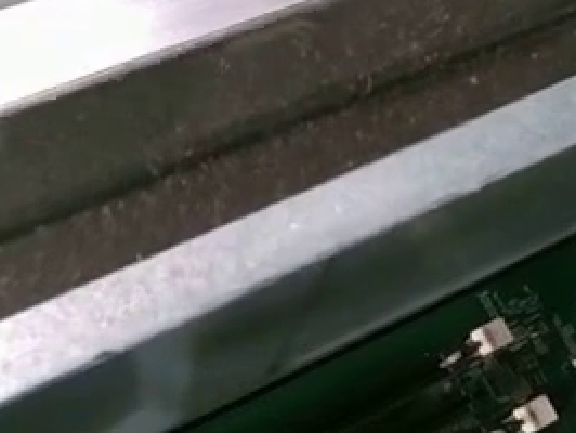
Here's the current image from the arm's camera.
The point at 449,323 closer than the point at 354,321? no
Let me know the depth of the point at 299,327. approx. 161 millimeters
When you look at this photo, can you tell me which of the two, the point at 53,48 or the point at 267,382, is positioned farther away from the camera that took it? the point at 53,48
